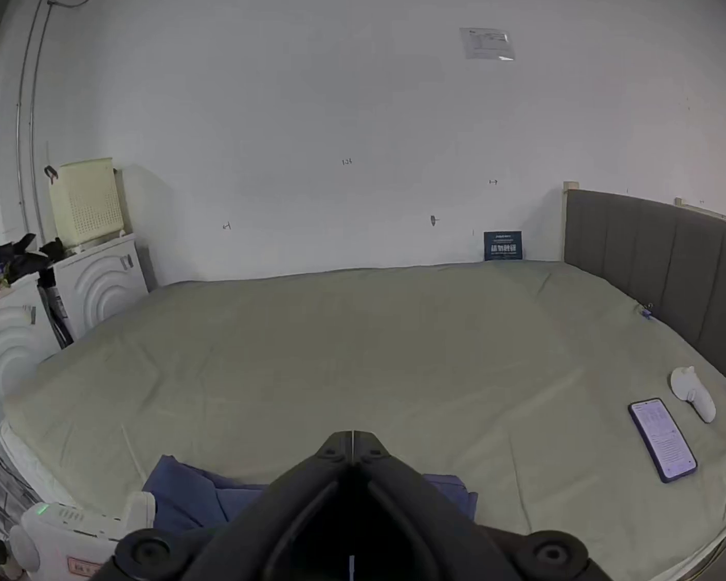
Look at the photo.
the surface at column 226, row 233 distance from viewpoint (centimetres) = 134.2
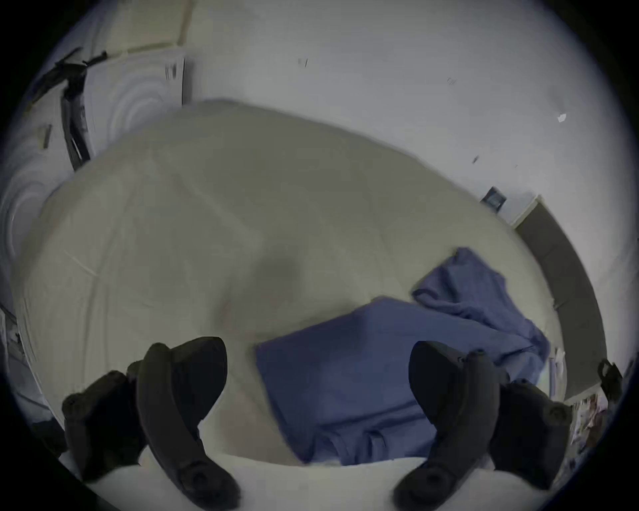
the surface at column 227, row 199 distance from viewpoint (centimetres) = 23.9
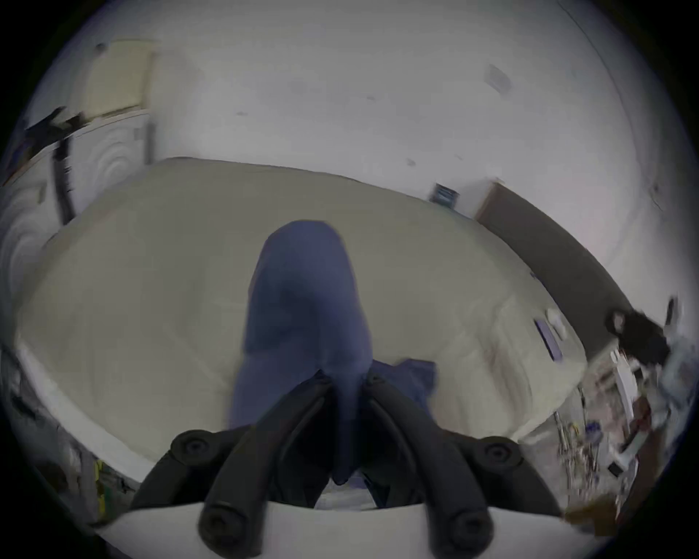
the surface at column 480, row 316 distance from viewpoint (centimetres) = 43.5
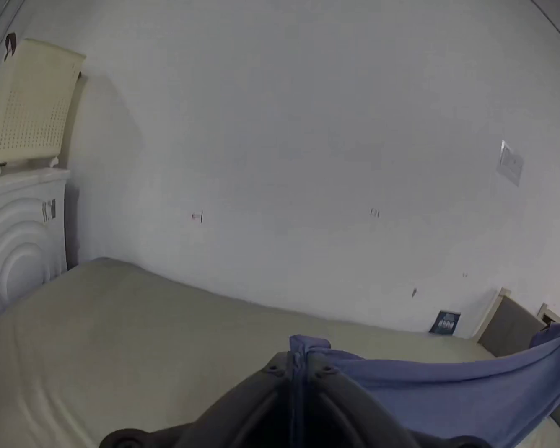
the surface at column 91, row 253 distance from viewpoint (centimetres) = 90.6
